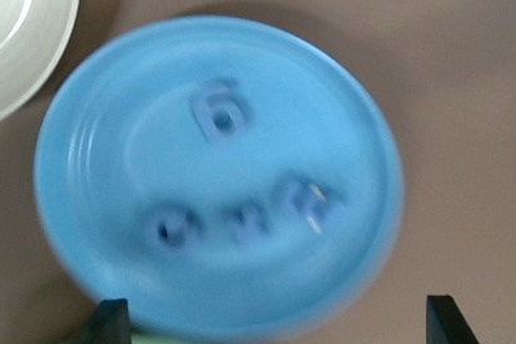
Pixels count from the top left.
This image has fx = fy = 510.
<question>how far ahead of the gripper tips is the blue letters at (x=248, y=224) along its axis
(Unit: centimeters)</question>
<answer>14.0</answer>
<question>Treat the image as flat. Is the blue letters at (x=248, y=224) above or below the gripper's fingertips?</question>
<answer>above</answer>
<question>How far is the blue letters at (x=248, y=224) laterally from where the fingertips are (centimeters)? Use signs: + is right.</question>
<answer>-2.6</answer>
